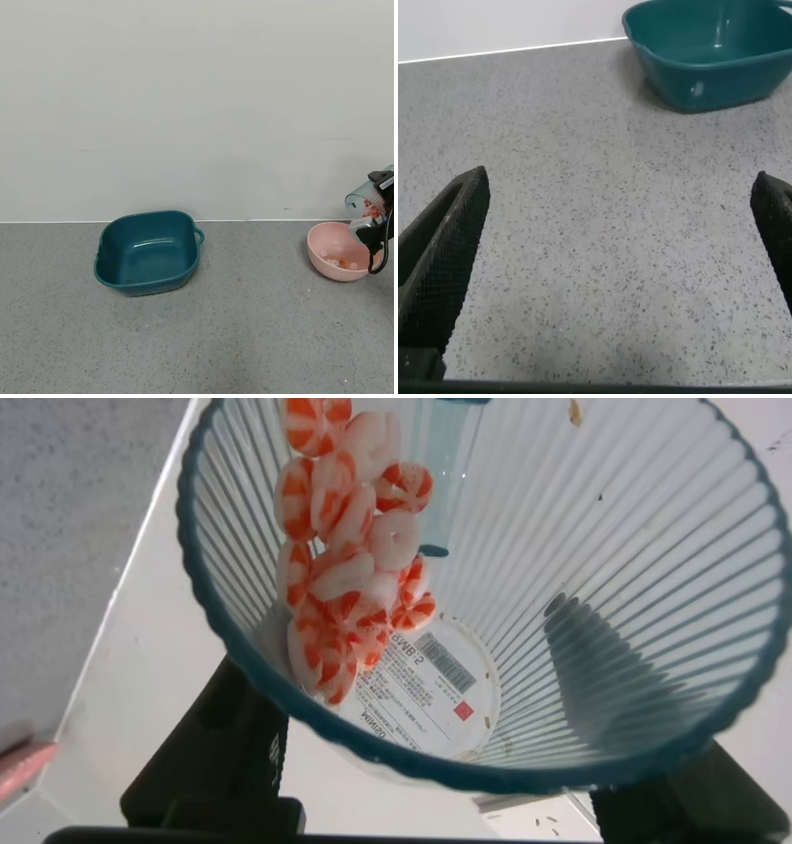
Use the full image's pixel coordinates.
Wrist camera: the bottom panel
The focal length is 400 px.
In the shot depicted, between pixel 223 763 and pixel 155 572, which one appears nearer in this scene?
pixel 223 763

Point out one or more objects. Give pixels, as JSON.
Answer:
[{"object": "cup", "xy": [595, 584]}, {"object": "solid", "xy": [347, 560]}]

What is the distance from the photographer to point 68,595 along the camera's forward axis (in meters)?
0.34

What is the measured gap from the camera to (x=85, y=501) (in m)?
0.26

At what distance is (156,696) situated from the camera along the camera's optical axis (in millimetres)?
466

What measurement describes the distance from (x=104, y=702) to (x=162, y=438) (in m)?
0.39

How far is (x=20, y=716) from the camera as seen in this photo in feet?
1.55

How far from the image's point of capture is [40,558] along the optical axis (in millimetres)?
274

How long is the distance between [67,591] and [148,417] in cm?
18.3

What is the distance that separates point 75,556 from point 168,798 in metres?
0.33

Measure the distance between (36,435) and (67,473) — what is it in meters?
0.04

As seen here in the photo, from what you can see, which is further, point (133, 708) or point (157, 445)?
point (133, 708)

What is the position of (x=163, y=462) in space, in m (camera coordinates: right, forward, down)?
(-0.171, 0.296, -0.122)

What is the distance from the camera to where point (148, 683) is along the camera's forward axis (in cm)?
46.2

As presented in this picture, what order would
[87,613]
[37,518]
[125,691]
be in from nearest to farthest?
1. [37,518]
2. [87,613]
3. [125,691]

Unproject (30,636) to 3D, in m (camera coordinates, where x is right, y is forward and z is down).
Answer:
(-0.317, 0.348, 0.010)

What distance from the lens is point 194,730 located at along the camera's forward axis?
75 mm

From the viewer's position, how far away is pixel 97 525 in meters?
0.30
